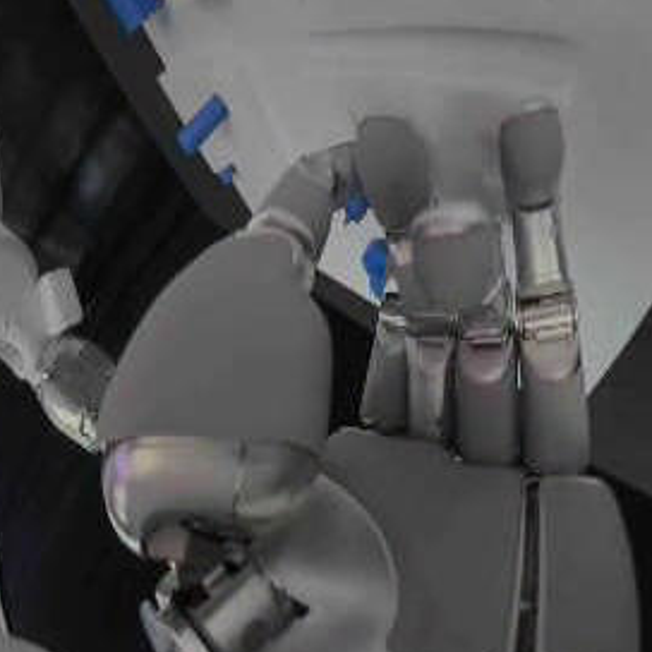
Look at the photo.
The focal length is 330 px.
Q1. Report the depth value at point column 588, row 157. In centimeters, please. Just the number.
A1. 7.2

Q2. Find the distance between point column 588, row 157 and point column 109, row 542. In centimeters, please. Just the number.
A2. 125.2

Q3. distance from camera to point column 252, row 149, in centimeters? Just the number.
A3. 20.7

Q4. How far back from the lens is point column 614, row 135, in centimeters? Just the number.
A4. 6.1

